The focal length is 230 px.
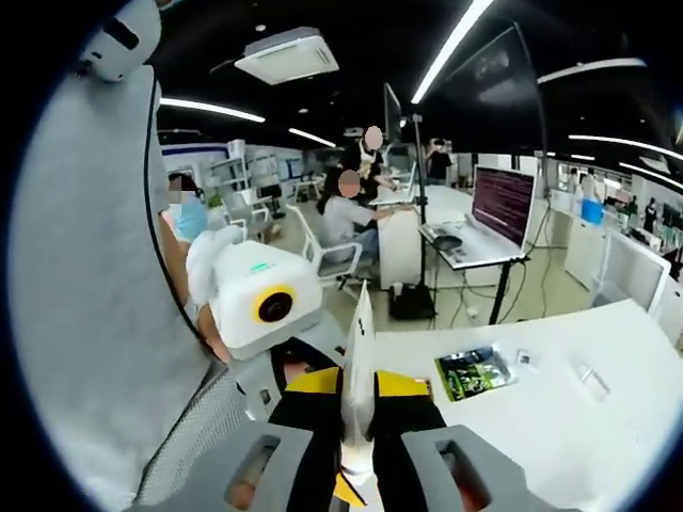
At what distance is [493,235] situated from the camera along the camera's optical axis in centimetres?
66.2

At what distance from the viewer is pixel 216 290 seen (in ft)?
0.384

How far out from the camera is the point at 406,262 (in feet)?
6.155

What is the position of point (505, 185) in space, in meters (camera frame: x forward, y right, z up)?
(0.572, 0.476, 0.263)

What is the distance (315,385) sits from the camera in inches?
3.42

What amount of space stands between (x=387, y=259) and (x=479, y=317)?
0.908 m

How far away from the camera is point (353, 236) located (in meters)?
1.736

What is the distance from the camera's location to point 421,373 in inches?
15.35

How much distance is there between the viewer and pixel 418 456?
0.141ft

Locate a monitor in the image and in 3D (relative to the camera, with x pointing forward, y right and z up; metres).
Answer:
[502,204], at (0.604, 0.475, 0.205)

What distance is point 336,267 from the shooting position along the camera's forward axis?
5.474 feet

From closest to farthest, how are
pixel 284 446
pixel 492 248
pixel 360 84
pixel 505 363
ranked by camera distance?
pixel 284 446
pixel 505 363
pixel 492 248
pixel 360 84

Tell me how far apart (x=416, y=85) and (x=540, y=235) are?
10.421 ft

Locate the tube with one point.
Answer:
(360, 346)

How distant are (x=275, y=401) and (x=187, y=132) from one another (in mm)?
5195

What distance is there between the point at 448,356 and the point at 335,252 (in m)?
1.289

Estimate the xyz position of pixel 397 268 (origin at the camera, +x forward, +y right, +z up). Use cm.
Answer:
(191.3, 35.5, -0.9)

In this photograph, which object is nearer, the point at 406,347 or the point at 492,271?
the point at 406,347

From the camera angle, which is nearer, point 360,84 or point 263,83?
point 263,83
